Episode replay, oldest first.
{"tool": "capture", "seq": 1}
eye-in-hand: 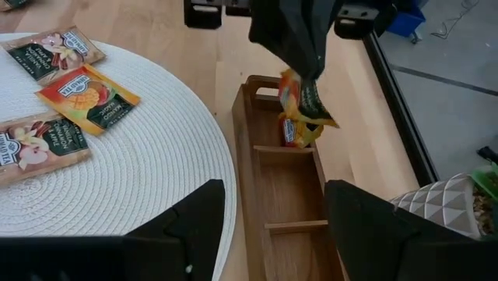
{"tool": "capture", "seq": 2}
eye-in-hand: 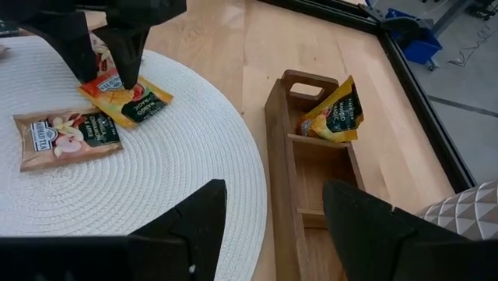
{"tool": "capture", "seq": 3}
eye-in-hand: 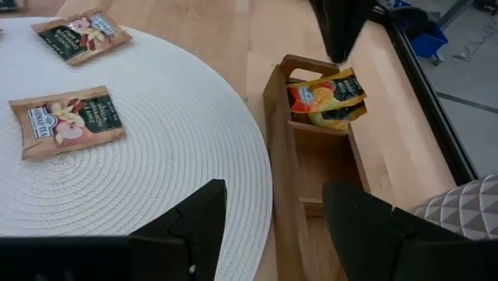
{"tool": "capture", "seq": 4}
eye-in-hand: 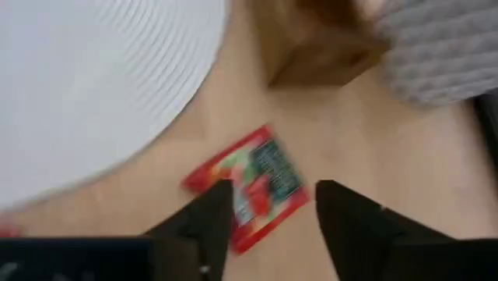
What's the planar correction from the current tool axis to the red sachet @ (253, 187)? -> 0.9 cm left and 3.4 cm down
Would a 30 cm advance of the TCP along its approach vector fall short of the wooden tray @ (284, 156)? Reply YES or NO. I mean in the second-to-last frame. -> NO
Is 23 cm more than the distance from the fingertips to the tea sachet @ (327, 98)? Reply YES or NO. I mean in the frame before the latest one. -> YES
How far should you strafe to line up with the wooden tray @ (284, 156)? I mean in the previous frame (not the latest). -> 2.1 cm right
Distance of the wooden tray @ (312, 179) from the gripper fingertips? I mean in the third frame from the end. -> Roughly 18.1 cm
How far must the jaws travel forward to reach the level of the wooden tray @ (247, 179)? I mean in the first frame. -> Roughly 12.9 cm
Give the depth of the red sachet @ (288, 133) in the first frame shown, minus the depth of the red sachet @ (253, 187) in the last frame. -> 12.9 cm
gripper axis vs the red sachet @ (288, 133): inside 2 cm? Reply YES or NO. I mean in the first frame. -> NO
